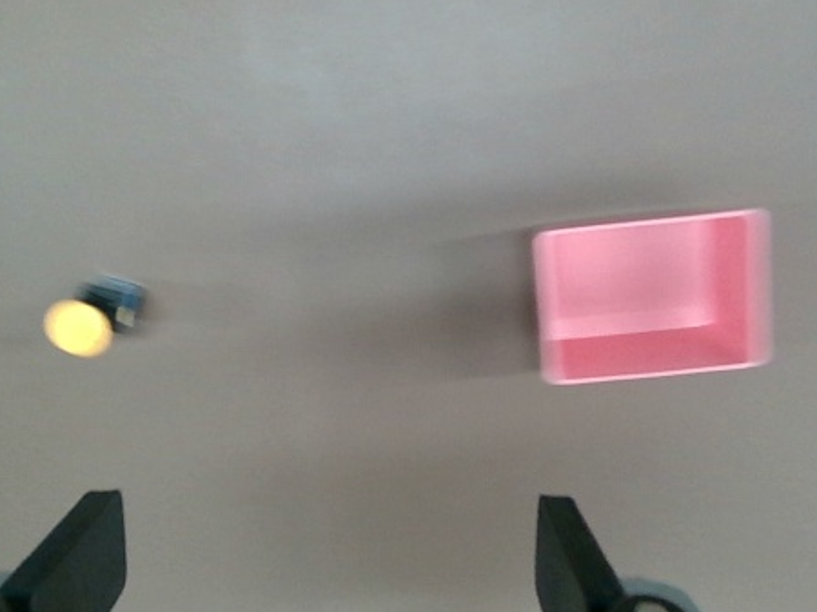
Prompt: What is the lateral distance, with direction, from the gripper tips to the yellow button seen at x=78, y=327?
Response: Probably 19.6 centimeters left.

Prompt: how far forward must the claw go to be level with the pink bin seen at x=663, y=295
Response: Around 37.5 centimeters forward.

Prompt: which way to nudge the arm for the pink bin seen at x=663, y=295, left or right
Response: right

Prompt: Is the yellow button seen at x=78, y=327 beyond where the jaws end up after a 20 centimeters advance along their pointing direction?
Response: Yes

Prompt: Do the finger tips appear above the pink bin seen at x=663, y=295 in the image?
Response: No.

